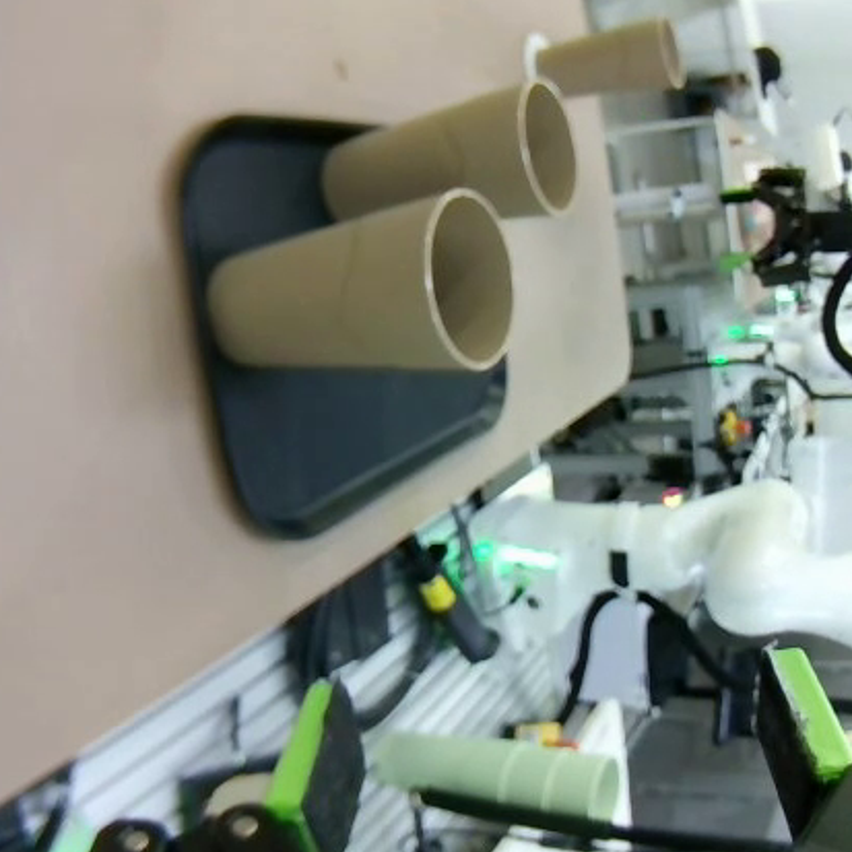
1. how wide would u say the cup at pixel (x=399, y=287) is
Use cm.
approx. 7.1 centimetres
